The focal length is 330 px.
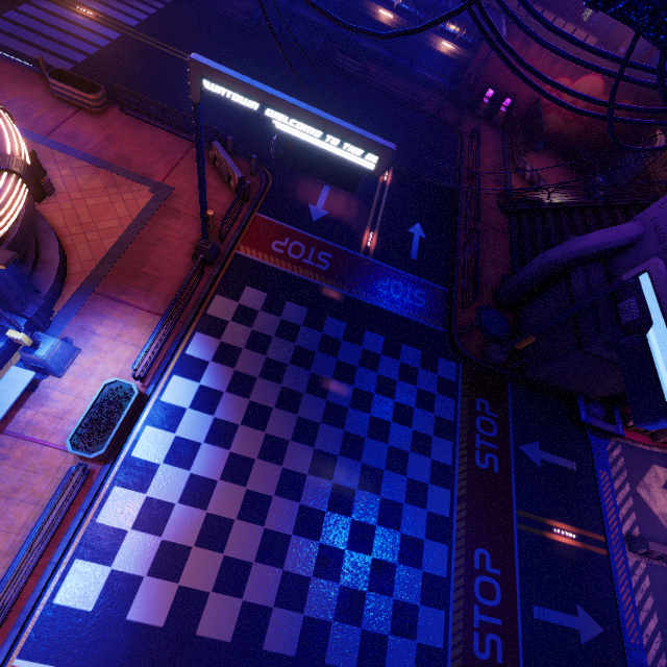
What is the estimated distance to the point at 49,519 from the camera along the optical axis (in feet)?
29.2

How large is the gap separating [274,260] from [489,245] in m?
13.0

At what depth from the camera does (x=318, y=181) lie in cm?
1836

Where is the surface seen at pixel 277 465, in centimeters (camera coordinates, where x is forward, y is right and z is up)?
(1129, -189, -446)

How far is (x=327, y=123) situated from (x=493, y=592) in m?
15.5

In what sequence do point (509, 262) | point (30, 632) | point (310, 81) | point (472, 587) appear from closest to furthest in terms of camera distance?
point (30, 632) → point (472, 587) → point (509, 262) → point (310, 81)

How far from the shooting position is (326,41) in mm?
23391

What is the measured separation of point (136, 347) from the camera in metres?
11.5

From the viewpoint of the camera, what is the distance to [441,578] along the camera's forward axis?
11148 mm

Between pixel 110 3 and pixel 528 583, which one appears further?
pixel 110 3

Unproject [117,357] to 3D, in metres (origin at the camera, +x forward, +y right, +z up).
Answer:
(11.19, -7.25, -0.82)

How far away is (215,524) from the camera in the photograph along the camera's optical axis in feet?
33.0

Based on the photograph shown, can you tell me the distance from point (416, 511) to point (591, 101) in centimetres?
1327

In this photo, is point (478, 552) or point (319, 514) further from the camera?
point (478, 552)

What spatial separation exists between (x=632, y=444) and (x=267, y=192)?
2188 centimetres

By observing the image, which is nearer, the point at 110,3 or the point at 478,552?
the point at 478,552

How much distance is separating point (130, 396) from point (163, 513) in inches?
141

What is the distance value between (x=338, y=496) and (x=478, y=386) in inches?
321

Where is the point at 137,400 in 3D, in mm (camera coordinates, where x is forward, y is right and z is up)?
(10297, -6066, -2075)

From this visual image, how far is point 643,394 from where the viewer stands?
8.84 m

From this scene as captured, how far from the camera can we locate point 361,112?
74.9 ft

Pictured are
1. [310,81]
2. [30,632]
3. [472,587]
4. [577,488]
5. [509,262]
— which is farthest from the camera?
[310,81]

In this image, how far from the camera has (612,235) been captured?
44.3 ft
